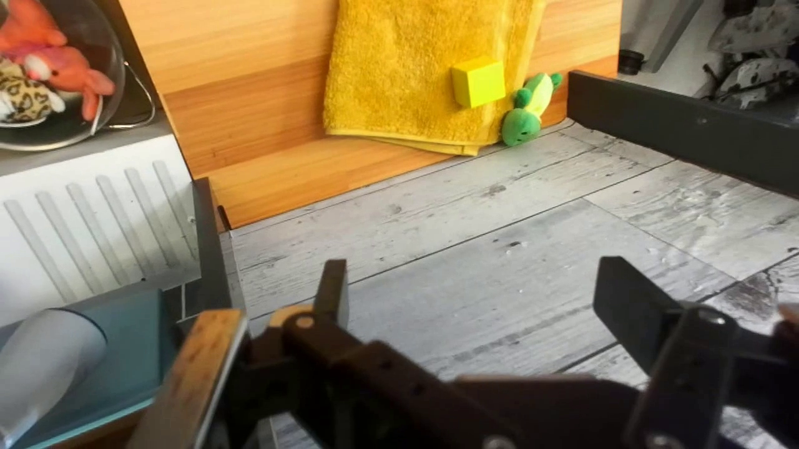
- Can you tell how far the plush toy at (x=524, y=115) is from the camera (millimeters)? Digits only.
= 386
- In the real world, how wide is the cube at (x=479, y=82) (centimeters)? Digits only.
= 4.1
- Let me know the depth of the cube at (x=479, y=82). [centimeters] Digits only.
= 34.9
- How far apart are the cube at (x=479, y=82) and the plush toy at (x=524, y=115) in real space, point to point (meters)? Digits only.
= 0.060
